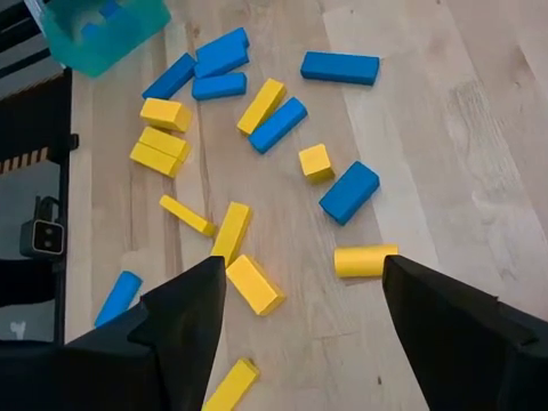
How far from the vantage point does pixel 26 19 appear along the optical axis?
2.256ft

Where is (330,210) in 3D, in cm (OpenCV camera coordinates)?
(5.7, 0.5, 37.7)

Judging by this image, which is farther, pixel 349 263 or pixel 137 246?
pixel 137 246

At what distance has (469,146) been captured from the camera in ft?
1.239

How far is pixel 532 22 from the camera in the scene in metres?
0.393

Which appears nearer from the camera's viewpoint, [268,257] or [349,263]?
[349,263]

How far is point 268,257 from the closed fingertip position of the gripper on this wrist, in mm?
307

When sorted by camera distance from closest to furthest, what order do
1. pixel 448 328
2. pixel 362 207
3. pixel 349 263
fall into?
pixel 448 328, pixel 349 263, pixel 362 207

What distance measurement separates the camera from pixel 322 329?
37.4 cm

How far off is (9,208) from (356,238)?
6.356 ft

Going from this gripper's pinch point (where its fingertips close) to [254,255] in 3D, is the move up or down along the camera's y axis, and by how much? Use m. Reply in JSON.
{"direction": "down", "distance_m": 0.037}

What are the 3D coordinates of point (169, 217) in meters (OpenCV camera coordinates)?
(-0.134, 0.015, 0.471)

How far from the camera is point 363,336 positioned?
360mm

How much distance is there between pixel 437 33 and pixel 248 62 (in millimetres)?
236

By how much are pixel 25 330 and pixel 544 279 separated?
1.714 meters

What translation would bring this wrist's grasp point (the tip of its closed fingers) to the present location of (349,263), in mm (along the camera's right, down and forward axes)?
(64, 37, 251)

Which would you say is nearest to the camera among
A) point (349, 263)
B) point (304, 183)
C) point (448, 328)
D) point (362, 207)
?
point (448, 328)

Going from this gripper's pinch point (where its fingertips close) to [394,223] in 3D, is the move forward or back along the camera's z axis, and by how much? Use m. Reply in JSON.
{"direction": "forward", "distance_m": 0.271}

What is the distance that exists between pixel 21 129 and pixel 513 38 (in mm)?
2200

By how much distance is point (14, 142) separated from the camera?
74.65 inches

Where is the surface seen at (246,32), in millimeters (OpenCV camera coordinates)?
(-39, -243, 517)

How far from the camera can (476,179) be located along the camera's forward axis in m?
0.366

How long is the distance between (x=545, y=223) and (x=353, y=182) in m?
0.177

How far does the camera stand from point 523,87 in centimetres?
37.7

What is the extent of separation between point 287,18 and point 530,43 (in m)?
0.289

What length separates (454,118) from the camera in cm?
39.1

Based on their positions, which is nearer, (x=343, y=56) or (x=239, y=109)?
(x=343, y=56)
